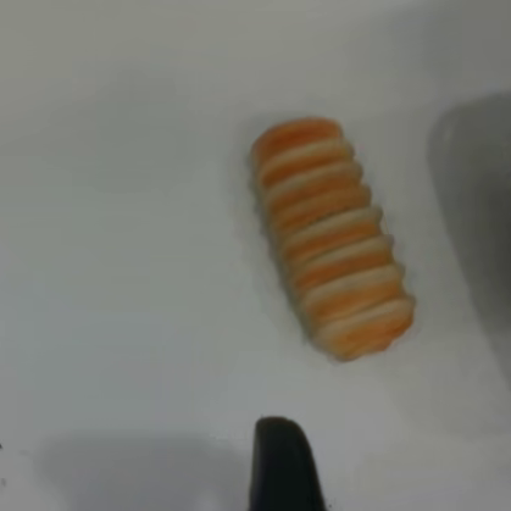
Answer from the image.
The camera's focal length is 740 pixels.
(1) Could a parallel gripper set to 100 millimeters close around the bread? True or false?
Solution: true
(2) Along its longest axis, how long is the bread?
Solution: 148 millimeters
